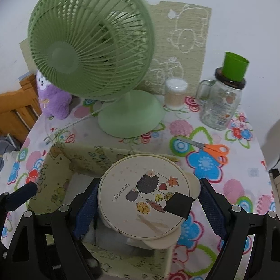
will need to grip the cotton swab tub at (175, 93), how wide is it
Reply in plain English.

5.3 centimeters, roughly.

